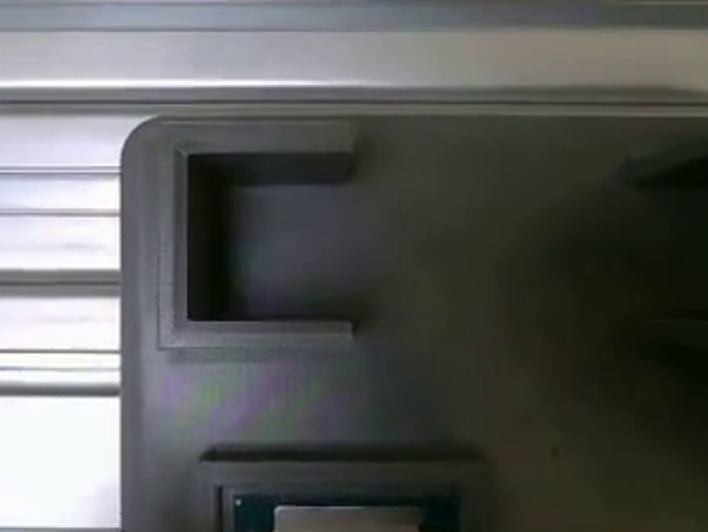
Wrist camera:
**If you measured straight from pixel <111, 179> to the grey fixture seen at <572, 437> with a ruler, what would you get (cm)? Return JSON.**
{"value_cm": 11.3}

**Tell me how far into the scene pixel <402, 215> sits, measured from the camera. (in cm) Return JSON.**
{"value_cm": 17.8}

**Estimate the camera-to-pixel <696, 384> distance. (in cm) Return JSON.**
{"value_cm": 18.0}

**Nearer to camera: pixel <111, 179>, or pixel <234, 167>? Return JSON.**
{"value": "pixel <234, 167>"}

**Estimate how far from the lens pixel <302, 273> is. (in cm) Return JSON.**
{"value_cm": 17.6}

